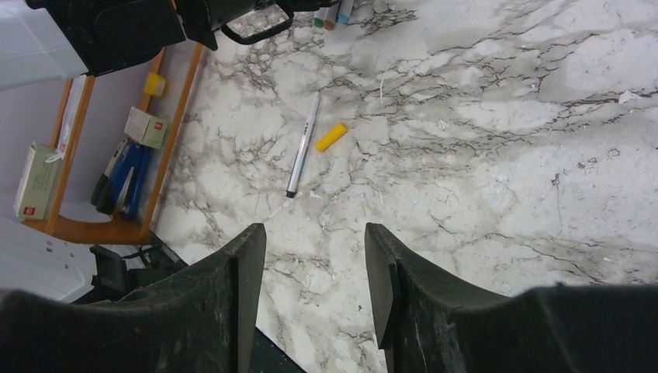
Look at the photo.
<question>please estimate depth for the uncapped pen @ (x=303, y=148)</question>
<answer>390mm</answer>
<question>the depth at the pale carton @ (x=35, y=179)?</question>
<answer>514mm</answer>
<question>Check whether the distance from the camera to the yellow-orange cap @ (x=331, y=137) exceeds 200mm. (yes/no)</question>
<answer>yes</answer>
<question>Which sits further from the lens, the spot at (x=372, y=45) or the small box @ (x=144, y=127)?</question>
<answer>the small box @ (x=144, y=127)</answer>
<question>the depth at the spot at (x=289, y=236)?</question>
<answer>393mm</answer>
